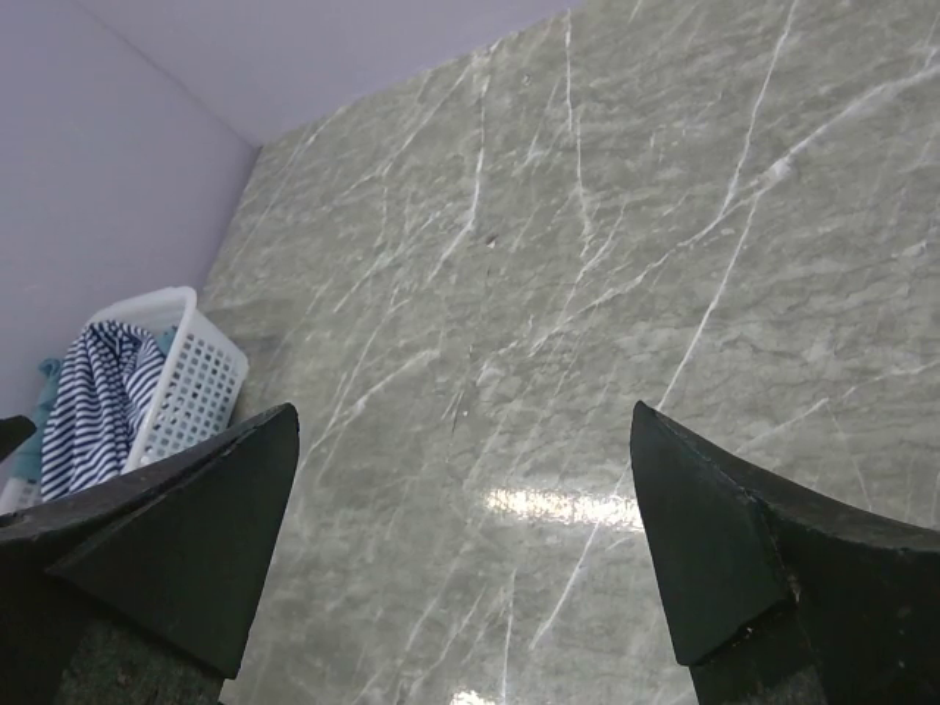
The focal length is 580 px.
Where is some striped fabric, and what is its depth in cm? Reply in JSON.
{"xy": [112, 367], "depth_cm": 65.1}
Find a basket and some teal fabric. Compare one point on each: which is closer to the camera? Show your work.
Basket: pixel (203, 373), depth ~ 58.2 cm
Teal fabric: pixel (31, 458), depth ~ 64.6 cm
Compare the depths: 58.2 < 64.6
Closer to the camera: basket
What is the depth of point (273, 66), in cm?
77.5
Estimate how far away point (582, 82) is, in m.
0.538
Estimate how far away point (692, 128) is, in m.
0.444
